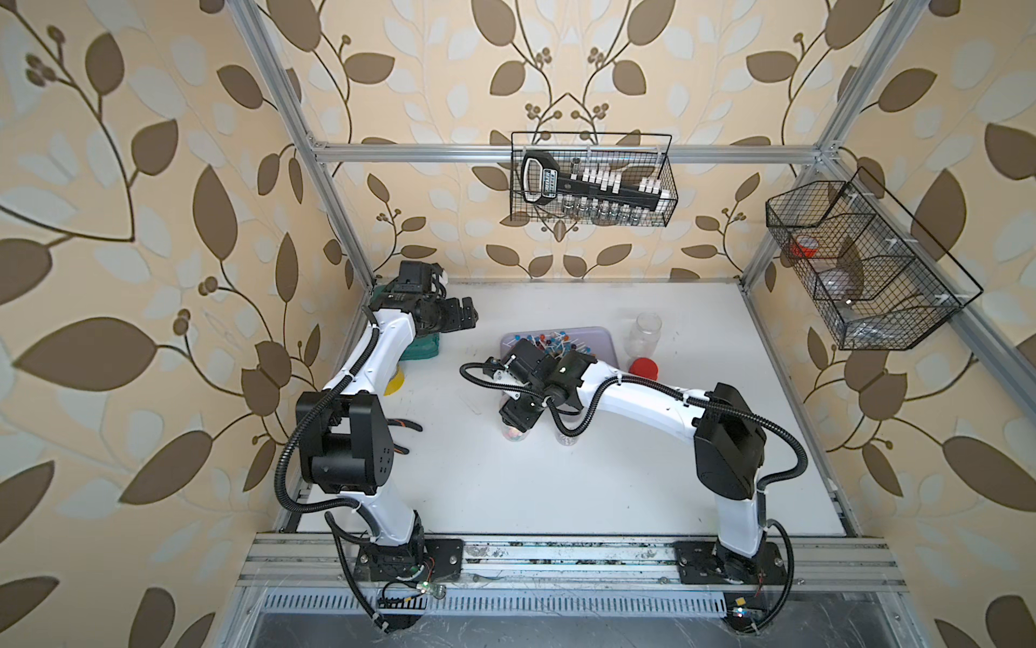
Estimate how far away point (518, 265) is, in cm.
122.5
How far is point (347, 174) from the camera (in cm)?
100.0
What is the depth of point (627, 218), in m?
0.90
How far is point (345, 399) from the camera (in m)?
0.48
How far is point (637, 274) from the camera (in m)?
1.24
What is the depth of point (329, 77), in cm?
83.1
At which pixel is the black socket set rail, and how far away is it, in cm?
(541, 181), 87.6 cm
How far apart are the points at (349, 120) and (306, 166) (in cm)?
15.9
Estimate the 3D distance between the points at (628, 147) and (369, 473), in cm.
86.7
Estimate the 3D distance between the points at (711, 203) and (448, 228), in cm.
71.6
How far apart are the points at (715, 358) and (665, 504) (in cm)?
41.8
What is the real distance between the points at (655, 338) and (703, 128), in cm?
49.6
